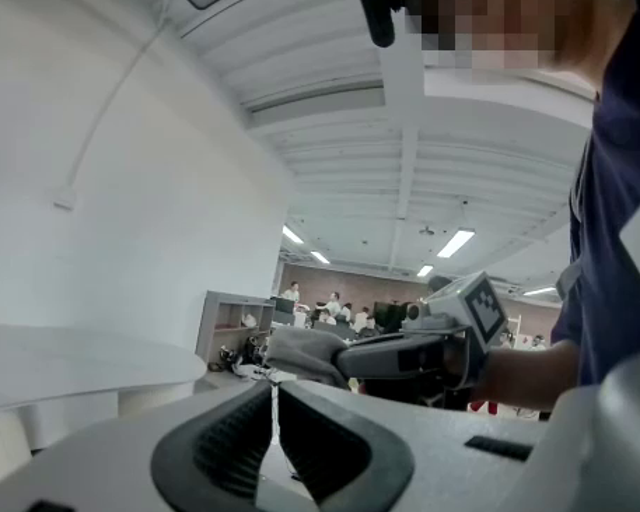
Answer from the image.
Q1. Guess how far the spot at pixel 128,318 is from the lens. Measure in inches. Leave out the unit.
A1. 31.0

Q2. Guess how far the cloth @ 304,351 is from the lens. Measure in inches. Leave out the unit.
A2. 7.1

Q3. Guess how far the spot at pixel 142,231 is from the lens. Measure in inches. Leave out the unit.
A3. 34.0

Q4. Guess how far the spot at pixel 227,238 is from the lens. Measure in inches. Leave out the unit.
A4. 59.5

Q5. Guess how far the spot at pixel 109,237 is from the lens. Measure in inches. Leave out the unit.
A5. 27.6

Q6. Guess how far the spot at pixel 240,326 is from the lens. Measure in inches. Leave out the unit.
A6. 61.8

